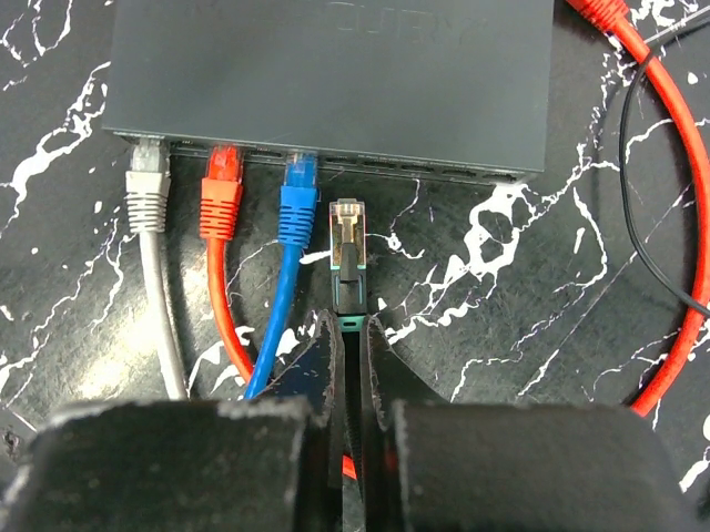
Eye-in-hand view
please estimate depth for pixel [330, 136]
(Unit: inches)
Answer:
6.0 inches
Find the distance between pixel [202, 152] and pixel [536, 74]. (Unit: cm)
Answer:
13.0 centimeters
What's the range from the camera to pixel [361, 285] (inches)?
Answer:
5.6 inches
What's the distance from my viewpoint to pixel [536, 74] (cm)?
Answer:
15.7 centimeters
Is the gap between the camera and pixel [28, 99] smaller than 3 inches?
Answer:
no
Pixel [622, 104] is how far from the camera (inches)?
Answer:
7.3 inches
